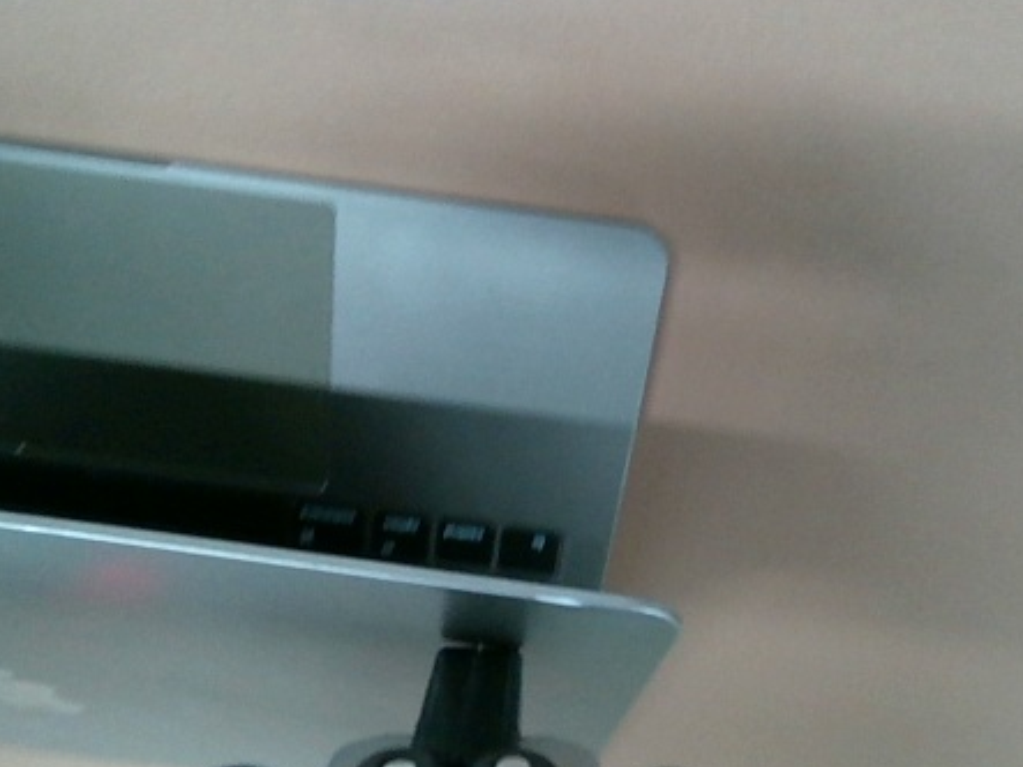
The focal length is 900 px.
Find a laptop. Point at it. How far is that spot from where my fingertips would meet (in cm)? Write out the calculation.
Where the fingertips would meet: at (482, 703), depth ≈ 16.4 cm
Laptop: at (178, 444), depth ≈ 25.0 cm
Ahead = object depth − fingertip depth = 25.0 − 16.4 = 8.6 cm
Right of the fingertips ≈ -9.1 cm
Down from the fingertips ≈ -4.1 cm
Distance = √(ahead² + right² + down²) = √(8.6² + (-9.1)² + (-4.1)²) = 13.2 cm
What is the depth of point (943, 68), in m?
0.211
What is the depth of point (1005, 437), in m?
0.251
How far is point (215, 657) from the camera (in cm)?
18.4
